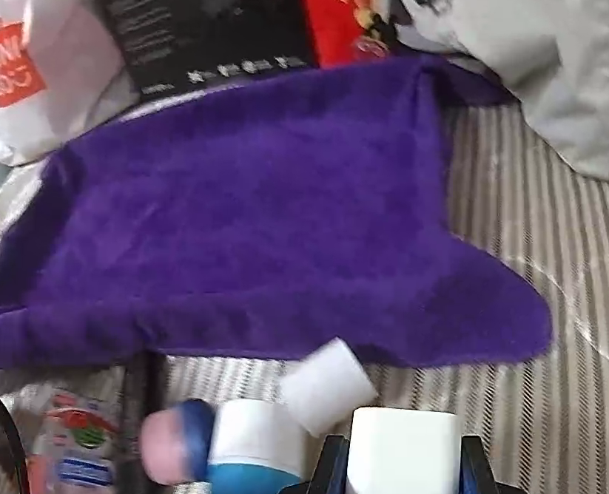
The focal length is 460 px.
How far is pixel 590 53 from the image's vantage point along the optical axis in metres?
0.183

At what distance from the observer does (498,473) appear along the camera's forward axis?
14.7 cm

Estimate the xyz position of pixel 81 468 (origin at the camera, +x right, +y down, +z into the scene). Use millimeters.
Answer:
(-110, 94, 176)

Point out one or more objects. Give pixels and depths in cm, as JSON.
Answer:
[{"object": "white charger plug", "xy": [403, 469], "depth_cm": 9.1}]

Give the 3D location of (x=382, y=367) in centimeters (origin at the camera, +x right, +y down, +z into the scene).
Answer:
(3.4, 5.3, 19.3)

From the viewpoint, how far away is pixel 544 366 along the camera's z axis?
6.72 inches

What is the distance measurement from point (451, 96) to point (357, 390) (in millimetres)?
232

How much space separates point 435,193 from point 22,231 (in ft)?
1.064

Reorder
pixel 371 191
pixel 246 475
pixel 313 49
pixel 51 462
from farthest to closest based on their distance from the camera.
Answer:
pixel 313 49 > pixel 371 191 > pixel 51 462 > pixel 246 475

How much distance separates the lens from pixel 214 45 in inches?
16.25

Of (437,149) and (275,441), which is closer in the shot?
(275,441)

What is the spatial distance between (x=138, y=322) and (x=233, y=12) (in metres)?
0.302

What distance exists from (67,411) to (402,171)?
229 millimetres

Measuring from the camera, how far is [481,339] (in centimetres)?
17.5

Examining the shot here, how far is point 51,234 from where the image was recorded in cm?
35.0

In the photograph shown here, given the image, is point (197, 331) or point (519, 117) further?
point (519, 117)

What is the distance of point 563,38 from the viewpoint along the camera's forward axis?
191 mm

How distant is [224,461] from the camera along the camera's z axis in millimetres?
151
